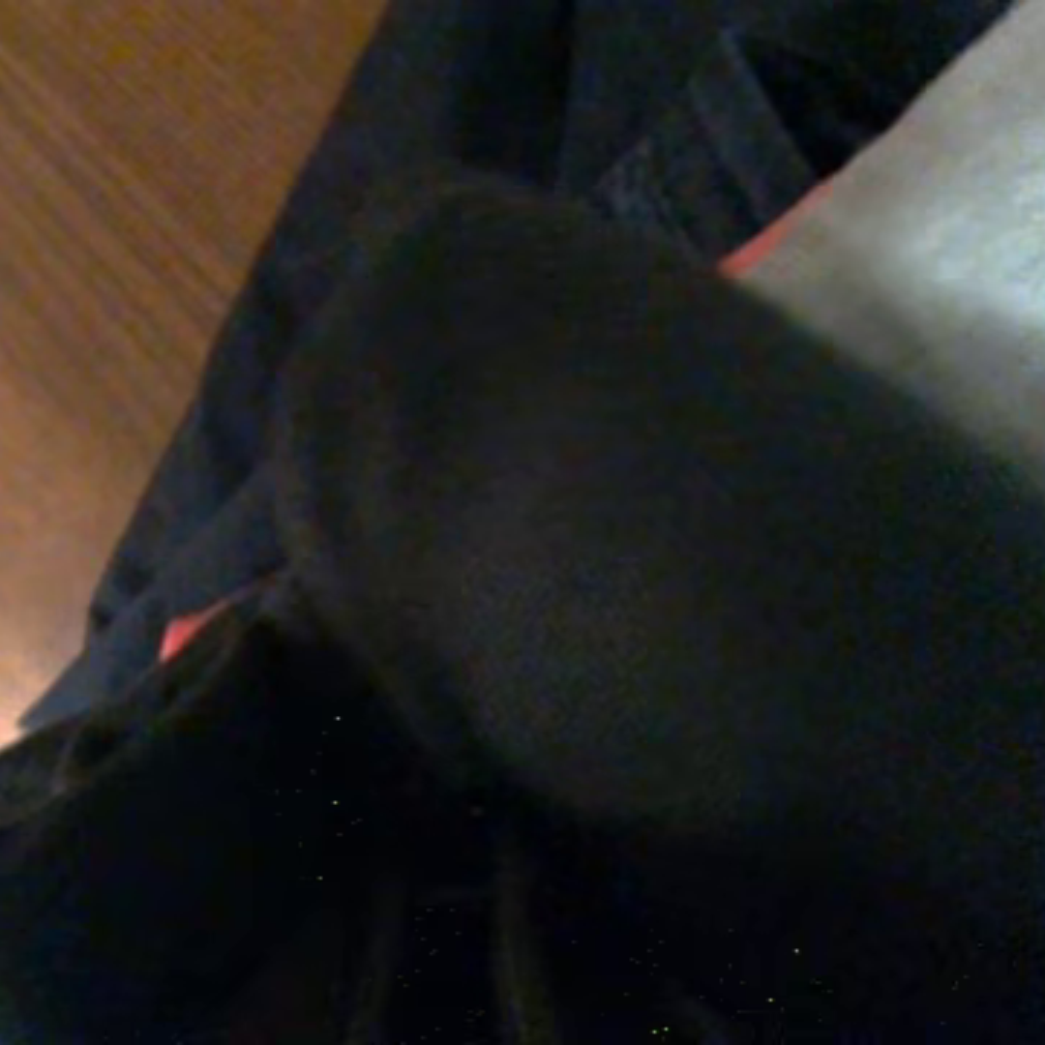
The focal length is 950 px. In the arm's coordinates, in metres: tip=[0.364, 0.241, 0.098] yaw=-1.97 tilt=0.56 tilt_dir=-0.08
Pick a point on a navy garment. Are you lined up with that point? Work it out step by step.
Navy garment: at (587, 105)
Going straight down, the gripper lands at: (555, 718)
Gap right in the image: about 0.008 m
Gap up in the image: about 0.128 m
Image right, in the arm's axes = (cos(yaw), sin(yaw)) = (cos(-1.97), sin(-1.97)) = (-0.389, -0.921)
Image up, in the arm's axes = (-sin(yaw), cos(yaw)) = (0.921, -0.389)
Move = gap right * image right + gap up * image up = 0.008 * (-0.389, -0.921) + 0.128 * (0.921, -0.389) = (0.115, -0.057) m
Goal = tip + move = (0.364, 0.241) + (0.115, -0.057) = (0.479, 0.184) m
Distance to move = sqrt(0.115^2 + (-0.057)^2) = 0.128 m
Lined up (within 0.02 m)? 0.128 >= 0.02, so no
